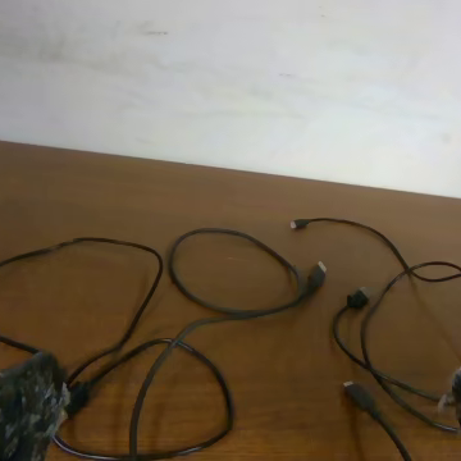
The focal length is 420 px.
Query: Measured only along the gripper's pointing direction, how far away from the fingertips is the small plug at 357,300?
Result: ~261 millimetres
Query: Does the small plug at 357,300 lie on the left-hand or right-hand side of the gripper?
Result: right
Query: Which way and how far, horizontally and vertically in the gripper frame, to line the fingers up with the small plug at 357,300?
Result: right by 86 millimetres, down by 164 millimetres
